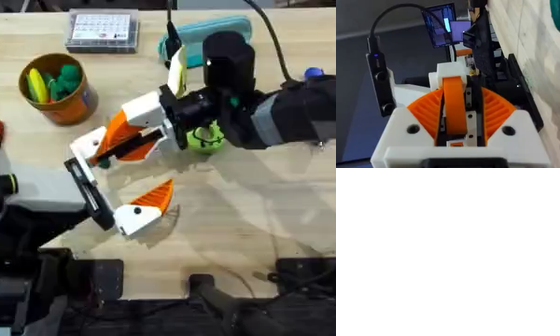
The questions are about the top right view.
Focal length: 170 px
How far does the spot at pixel (359, 51) sit from the spot at pixel (540, 64), in feet? Number only.
9.0

How far does the spot at pixel (362, 125) sit from the spot at pixel (418, 64), in feet? Number only.
3.7

How far does the spot at pixel (558, 8) sit from the spot at pixel (346, 27), in feet? Number only.
10.3

depth from camera for the spot at pixel (359, 51)
Answer in feet. Number only.
8.5

Tell me: the spot at pixel (362, 125) or the spot at pixel (558, 8), which is nearer the camera?
spot at pixel (558, 8)

Ranking the spot at pixel (349, 30) and the spot at pixel (540, 64) by distance from the camera, which comes out farther?
spot at pixel (349, 30)

What distance separates the spot at pixel (418, 64) from the camera, in feet? Number only.
8.6

the camera and the spot at pixel (346, 27) less than 14 feet apart?
yes

